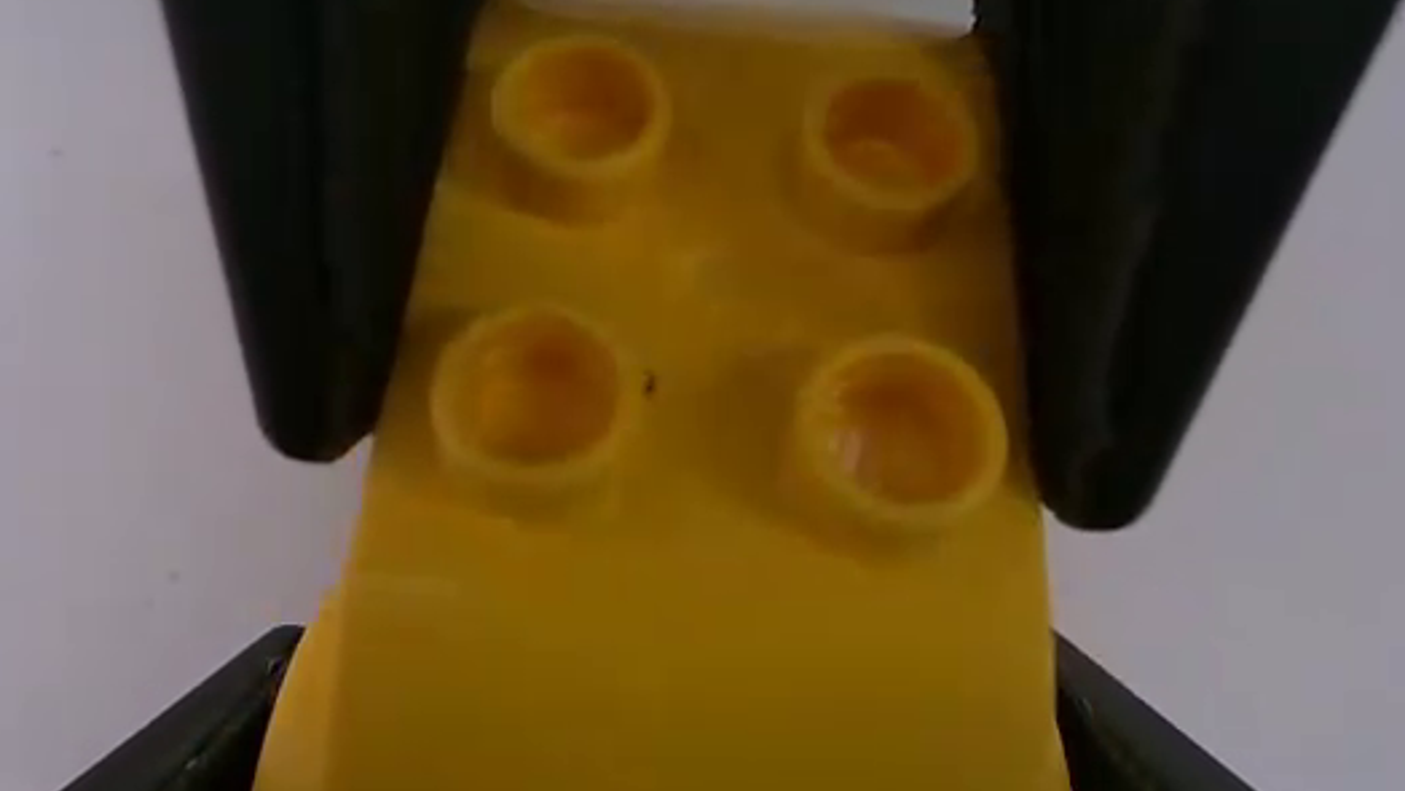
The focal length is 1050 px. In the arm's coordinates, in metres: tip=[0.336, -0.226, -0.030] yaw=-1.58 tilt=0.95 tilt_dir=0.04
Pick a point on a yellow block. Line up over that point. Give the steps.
Yellow block: at (682, 647)
Spot straight below the gripper: (647, 690)
Offset right in the image ≈ 0.005 m
Offset up in the image ≈ -0.006 m, ignoring height (the point only appears above the landing spot because of the viewpoint)
Image right, in the arm's axes = (cos(yaw), sin(yaw)) = (cos(-1.58), sin(-1.58)) = (-0.009, -1.000)
Image up, in the arm's axes = (-sin(yaw), cos(yaw)) = (1.000, -0.009)
Move = offset right × image right + offset up × image up = 0.005 × (-0.009, -1.000) + (-0.006) × (1.000, -0.009) = (-0.006, -0.005) m
New position = tip + move = (0.336, -0.226) + (-0.006, -0.005) = (0.330, -0.231) m
Distance to move = √((-0.006)² + (-0.005)²) = 0.008 m
Lined up before the move (within 0.02 m)? 0.008 < 0.02, so yes
